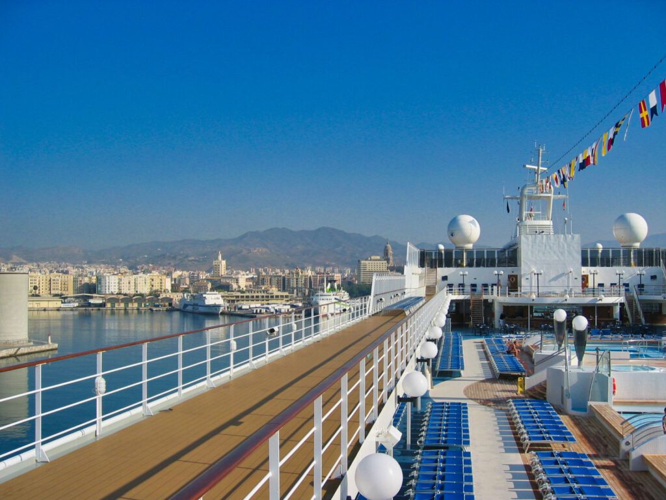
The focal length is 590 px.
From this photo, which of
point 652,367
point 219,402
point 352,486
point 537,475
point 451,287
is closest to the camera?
point 352,486

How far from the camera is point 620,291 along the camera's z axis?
32.5 metres

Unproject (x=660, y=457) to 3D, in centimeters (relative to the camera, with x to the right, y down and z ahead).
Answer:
(524, 331, 941)

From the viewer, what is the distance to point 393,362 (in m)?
6.70

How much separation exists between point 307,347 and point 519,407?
211 inches

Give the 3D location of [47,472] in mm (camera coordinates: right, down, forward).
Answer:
(-1855, 1441, 3818)

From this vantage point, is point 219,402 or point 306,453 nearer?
point 306,453

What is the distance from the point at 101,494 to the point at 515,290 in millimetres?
33805

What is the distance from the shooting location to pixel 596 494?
300 inches

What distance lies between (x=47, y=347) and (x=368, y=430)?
42.5m

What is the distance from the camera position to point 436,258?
37.3m

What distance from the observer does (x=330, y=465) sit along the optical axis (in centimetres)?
379

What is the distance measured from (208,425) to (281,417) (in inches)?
102

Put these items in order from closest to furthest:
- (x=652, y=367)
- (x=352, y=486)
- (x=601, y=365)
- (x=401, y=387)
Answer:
(x=352, y=486) → (x=401, y=387) → (x=601, y=365) → (x=652, y=367)

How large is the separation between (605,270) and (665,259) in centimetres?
372

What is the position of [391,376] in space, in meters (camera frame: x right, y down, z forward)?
(0.68, 1.45, 6.76)

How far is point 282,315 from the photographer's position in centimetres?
1092

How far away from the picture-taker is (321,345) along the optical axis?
33.8 ft

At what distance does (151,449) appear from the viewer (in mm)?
4191

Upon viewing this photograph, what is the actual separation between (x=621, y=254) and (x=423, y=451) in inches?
1186

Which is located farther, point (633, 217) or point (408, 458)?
point (633, 217)

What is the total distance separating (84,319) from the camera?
7362cm

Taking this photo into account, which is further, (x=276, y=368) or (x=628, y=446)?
(x=628, y=446)
